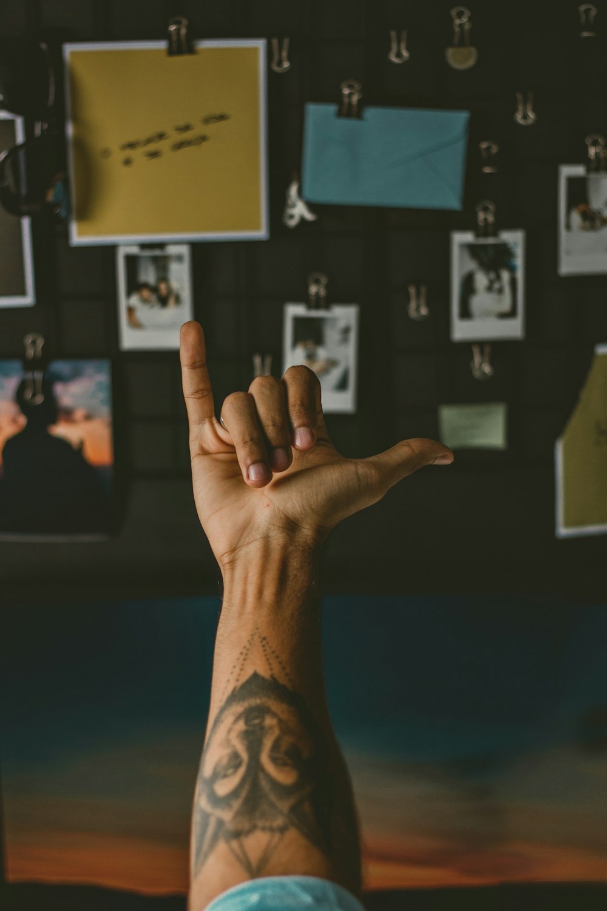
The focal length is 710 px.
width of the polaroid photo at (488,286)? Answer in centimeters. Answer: Looks like 5.8 centimeters.
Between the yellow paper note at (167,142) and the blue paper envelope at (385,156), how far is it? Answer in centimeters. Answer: It comes to 16.7 centimeters.
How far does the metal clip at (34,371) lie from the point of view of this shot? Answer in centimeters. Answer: It's 57.1 centimeters away.
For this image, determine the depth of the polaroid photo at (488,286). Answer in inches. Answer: Roughly 22.3 inches from the viewpoint.
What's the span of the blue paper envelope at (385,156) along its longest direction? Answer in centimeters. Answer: Approximately 12.5 centimeters.
